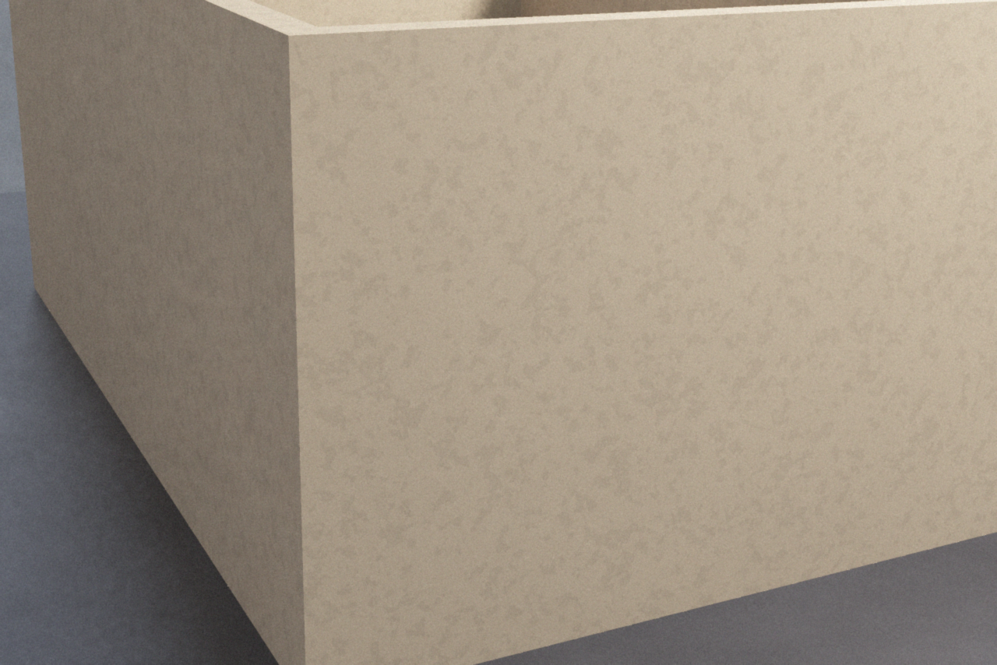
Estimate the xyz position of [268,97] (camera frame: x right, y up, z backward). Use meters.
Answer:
(-0.053, 0.054, -0.339)

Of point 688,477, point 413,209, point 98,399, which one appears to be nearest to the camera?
point 413,209

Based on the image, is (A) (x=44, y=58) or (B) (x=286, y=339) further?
(A) (x=44, y=58)

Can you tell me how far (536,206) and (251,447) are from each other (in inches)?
3.99

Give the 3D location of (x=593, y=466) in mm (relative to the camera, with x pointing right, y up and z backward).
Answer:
(26, -36, -395)

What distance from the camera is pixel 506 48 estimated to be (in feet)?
1.133

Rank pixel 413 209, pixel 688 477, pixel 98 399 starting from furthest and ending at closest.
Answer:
pixel 98 399 > pixel 688 477 > pixel 413 209

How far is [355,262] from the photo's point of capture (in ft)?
1.131

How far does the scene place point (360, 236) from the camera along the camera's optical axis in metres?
0.343

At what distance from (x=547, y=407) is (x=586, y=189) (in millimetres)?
58

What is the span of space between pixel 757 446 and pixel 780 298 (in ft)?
0.144

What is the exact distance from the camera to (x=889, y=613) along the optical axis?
428mm

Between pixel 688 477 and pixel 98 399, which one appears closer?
pixel 688 477

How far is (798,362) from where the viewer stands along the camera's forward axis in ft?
1.367

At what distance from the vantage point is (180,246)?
1.418 ft

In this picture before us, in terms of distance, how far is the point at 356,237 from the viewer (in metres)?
0.343

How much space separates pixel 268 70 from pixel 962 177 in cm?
20.5

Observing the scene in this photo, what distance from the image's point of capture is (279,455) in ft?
1.213

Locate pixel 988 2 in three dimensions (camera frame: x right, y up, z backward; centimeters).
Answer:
(13.5, 9.1, -40.7)

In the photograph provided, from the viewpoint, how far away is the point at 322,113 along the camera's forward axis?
33.0 centimetres

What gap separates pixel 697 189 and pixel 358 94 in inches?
3.87

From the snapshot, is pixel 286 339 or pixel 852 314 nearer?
pixel 286 339

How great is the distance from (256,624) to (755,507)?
0.477 feet
